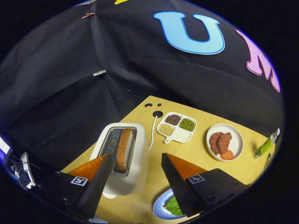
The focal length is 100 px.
| range the worktop located at (199, 146) to pixel (162, 70) (cm) | 49.0 |
| the worktop located at (199, 146) camera depth (cm) | 36.2 |
| pixel (153, 64) distance from pixel (75, 106) (cm) | 61.6 |
| pixel (75, 106)/pixel (98, 125) farther from lens | pixel (98, 125) |
| pixel (135, 102) z distance from camera (cm) | 85.0 |
